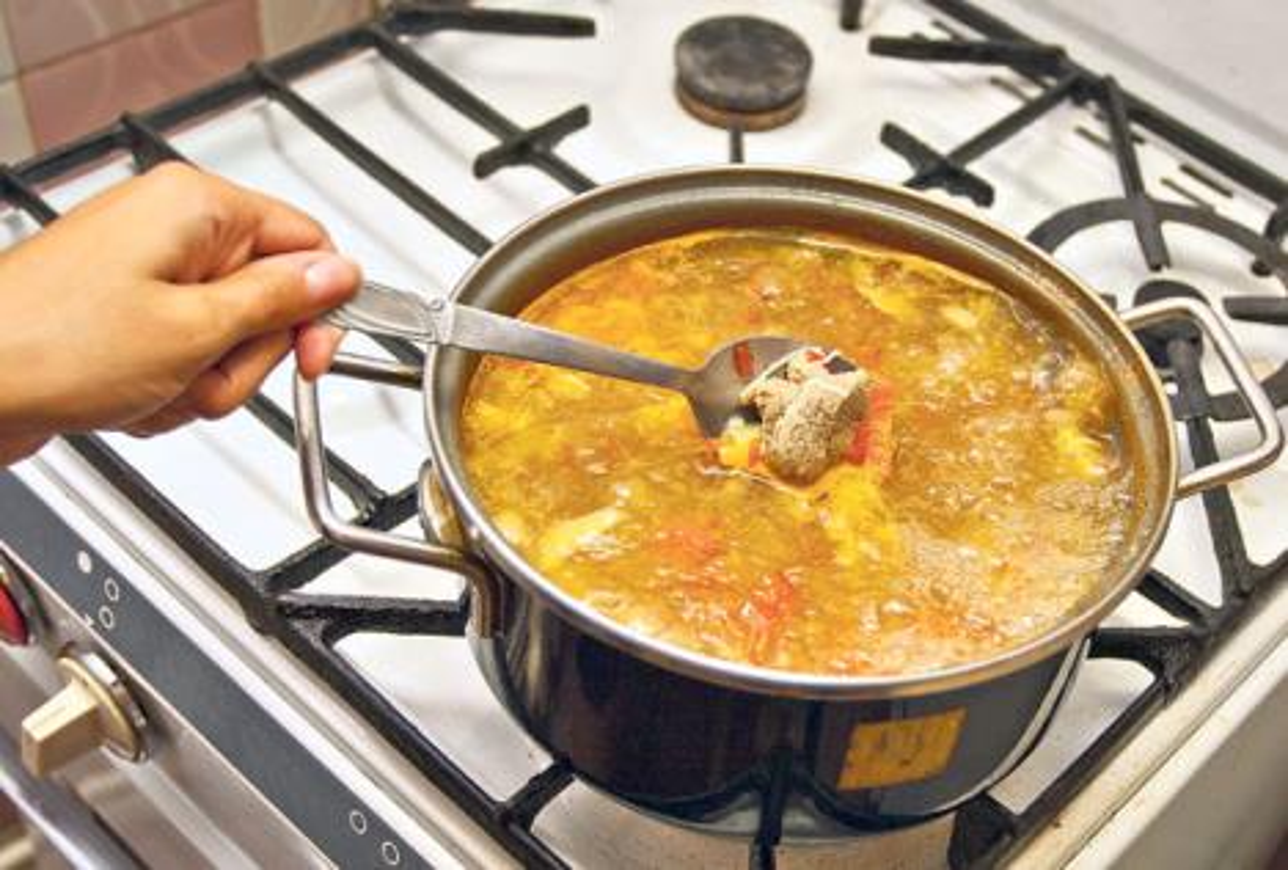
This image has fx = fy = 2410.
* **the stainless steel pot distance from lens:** 72.6 cm
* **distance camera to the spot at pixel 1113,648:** 86.5 cm
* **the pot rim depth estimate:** 69.9 cm
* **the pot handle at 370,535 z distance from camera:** 74.9 cm
